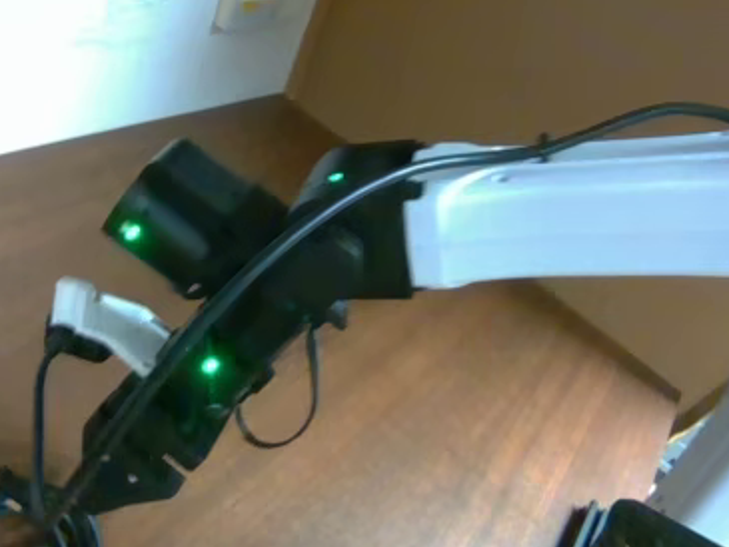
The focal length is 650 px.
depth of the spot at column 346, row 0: 1044 mm.
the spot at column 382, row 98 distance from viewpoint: 1071 mm.
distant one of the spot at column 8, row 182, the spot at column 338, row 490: The spot at column 8, row 182.
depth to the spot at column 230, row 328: 340 mm.
